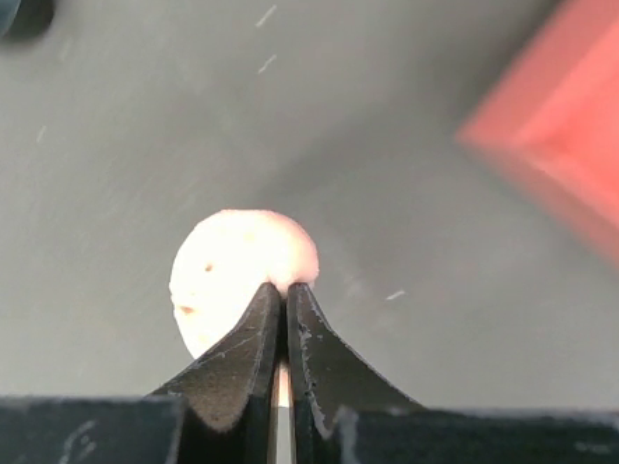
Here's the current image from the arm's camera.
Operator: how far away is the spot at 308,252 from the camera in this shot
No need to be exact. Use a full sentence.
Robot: Looking through the camera, the spot at 308,252 is about 15 cm away.
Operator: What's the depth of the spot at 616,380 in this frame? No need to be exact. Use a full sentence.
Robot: The spot at 616,380 lies at roughly 30 cm from the camera.
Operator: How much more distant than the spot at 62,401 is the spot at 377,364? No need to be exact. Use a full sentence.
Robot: The spot at 377,364 is farther from the camera than the spot at 62,401 by 25 cm.
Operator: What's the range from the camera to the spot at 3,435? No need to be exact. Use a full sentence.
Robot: The distance from the camera to the spot at 3,435 is 3 cm.
